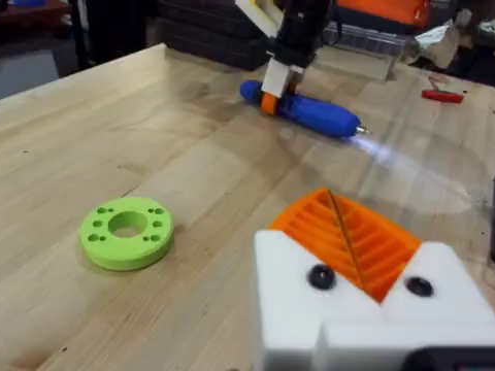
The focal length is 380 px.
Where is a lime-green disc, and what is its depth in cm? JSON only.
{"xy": [120, 253], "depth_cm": 34.3}
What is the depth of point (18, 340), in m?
0.29
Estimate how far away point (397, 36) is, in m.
0.76
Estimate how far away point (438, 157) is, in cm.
56.5
